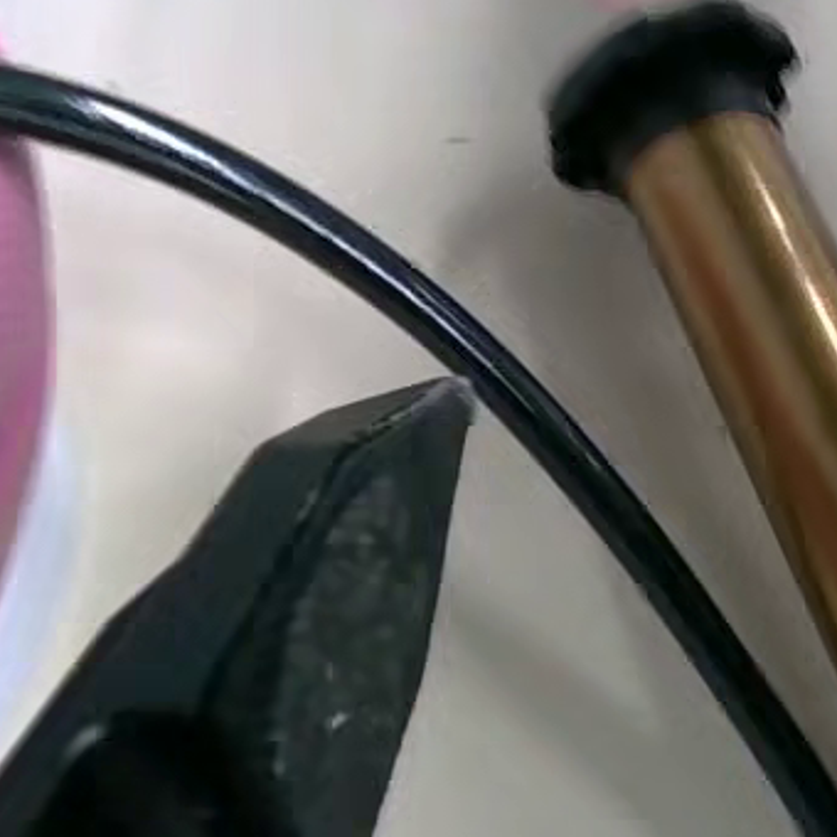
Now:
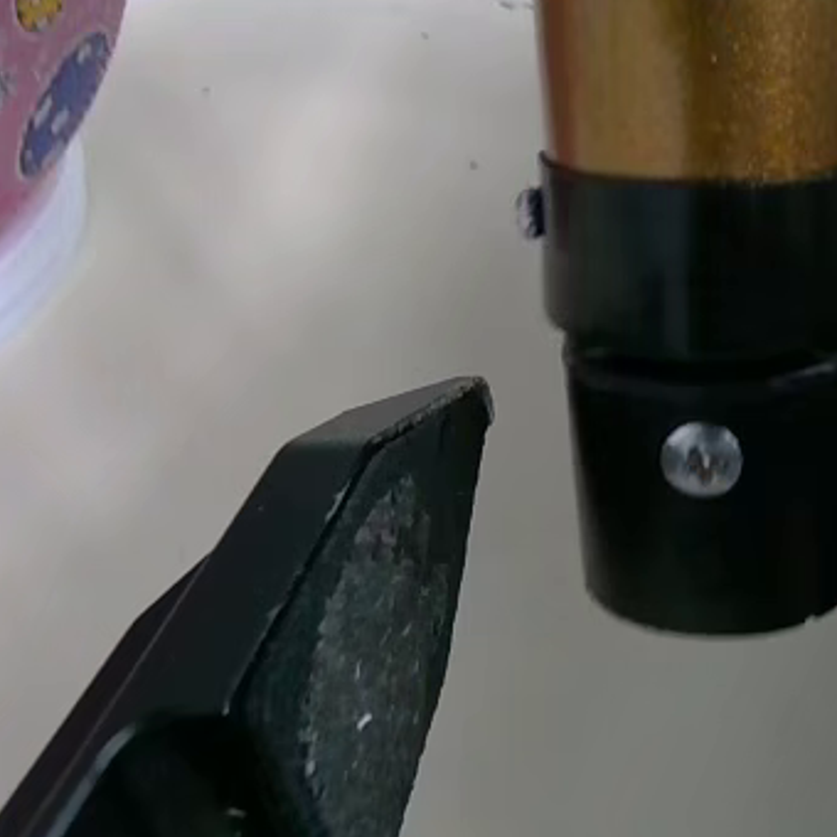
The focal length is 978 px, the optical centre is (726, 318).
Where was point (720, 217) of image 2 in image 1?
moved
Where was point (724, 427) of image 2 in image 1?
moved
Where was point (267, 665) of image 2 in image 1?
on the gripper
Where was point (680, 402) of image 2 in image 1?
moved
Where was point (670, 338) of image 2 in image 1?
moved
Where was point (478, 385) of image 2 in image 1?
on the gripper
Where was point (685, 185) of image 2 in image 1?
moved
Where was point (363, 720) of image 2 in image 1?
on the gripper
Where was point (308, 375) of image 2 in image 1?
hidden
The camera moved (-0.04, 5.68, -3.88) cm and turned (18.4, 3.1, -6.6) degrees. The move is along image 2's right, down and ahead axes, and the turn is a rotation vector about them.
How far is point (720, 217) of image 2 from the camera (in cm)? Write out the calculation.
Same point in image 1: it moved, so can't triangulate
Depth by eye ≈ 8.7 cm
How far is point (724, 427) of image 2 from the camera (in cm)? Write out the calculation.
Same point in image 1: it moved, so can't triangulate
Depth by eye ≈ 8.4 cm
